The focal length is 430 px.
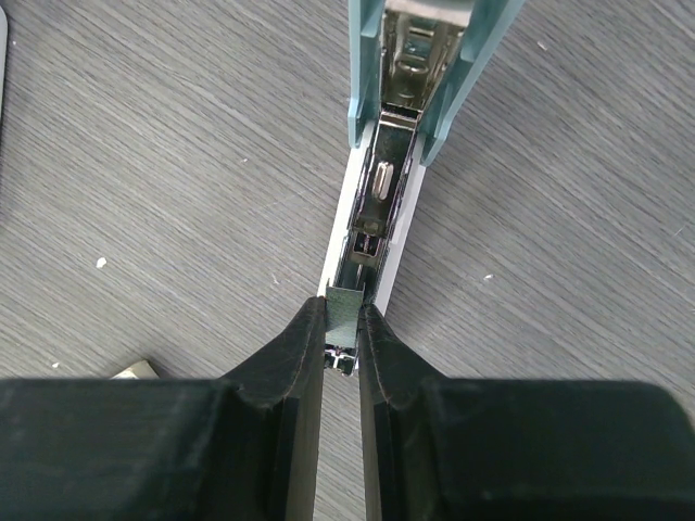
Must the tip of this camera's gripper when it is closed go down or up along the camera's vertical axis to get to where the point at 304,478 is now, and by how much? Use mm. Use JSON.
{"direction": "down", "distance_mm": 24}

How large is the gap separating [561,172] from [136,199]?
7.02 inches

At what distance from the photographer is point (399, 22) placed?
79 mm

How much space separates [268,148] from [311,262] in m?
0.051

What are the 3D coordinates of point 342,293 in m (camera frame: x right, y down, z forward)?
(-0.002, 0.012, 0.150)

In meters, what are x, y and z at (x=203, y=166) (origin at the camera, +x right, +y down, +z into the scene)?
(-0.062, -0.039, 0.179)

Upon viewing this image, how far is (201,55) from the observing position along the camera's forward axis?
0.555 feet

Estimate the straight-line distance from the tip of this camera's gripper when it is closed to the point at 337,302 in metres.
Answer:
0.004

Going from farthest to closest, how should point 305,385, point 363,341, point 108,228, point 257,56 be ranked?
point 108,228 > point 257,56 > point 363,341 > point 305,385

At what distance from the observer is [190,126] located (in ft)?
0.577

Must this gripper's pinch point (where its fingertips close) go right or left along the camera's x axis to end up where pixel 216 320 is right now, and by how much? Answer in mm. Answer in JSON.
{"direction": "left", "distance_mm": 58}

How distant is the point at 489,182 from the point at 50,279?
203 millimetres

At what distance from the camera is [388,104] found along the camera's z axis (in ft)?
0.397

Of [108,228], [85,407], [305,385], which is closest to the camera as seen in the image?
[85,407]

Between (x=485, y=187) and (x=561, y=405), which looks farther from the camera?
(x=485, y=187)

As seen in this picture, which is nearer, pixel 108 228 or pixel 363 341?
pixel 363 341

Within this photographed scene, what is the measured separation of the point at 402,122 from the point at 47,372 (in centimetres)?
21.2

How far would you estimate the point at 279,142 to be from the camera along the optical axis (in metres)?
0.174

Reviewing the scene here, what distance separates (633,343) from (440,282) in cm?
8.7

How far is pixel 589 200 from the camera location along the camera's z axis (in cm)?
16.8

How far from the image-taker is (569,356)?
0.184 m

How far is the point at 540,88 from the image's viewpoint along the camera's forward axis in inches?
6.31

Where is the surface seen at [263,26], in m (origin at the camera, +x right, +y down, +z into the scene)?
(-0.033, -0.091, 0.164)

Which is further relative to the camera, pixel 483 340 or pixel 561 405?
pixel 483 340

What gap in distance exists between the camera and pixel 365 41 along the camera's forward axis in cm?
8.8

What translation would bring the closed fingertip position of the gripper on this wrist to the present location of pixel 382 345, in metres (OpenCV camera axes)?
(0.011, 0.002, -0.049)

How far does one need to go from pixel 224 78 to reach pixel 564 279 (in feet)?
0.531
